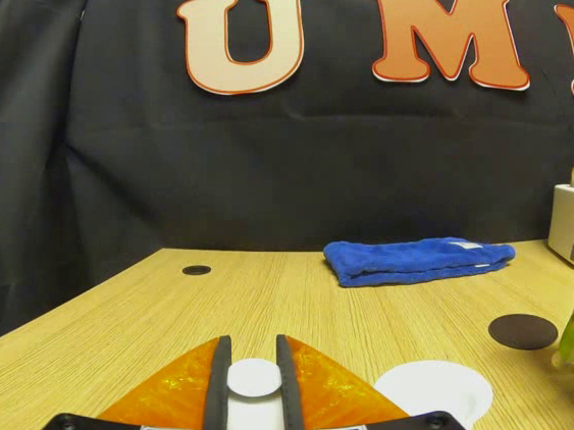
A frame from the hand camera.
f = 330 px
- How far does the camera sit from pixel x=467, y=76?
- 22.2 inches
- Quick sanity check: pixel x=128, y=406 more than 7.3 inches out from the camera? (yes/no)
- no
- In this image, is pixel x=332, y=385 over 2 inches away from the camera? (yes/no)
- yes
